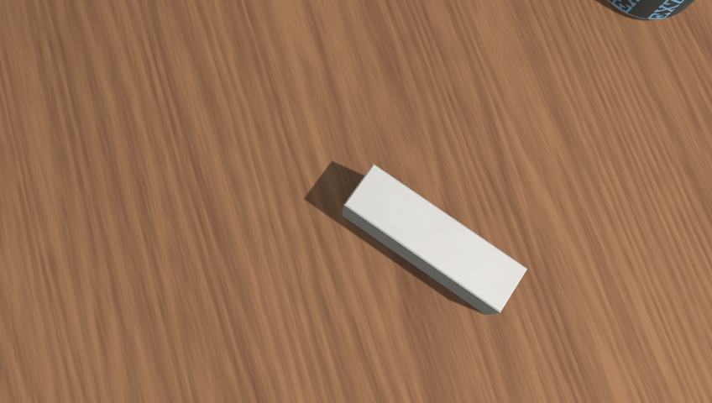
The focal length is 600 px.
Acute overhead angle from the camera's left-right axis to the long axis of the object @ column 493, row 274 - 35 degrees
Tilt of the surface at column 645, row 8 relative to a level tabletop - 90 degrees
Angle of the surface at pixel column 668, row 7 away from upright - 0 degrees
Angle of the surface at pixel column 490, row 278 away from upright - 90 degrees
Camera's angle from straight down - 13 degrees
